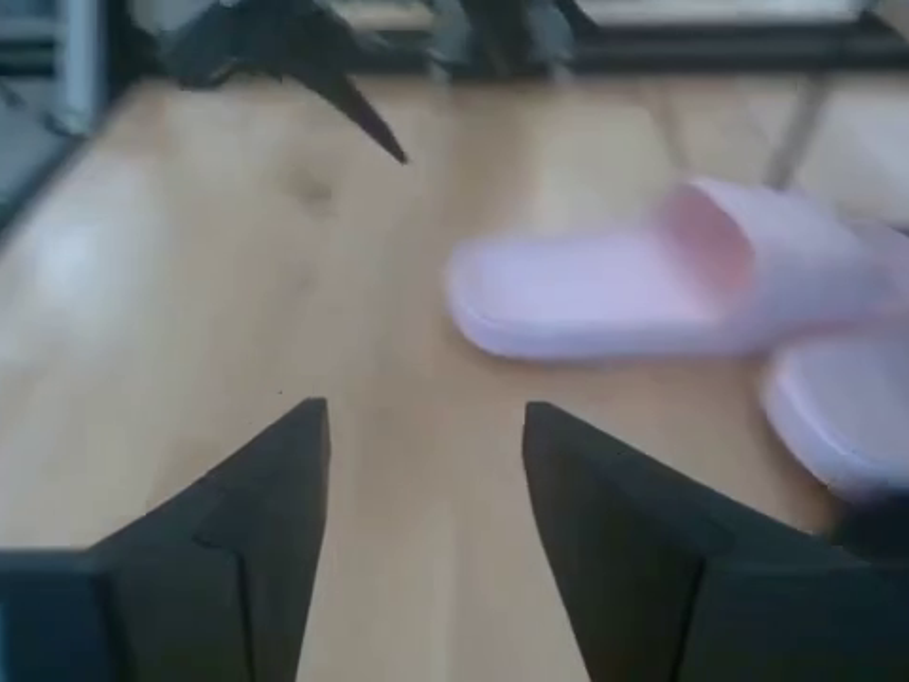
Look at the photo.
Should you shift left or right to be lined up with the pink slide at pixel (x=741, y=268)?
right
How far is the pink slide at pixel (x=741, y=268) beyond where the jaws currently end, along the gripper axis?
8.0in
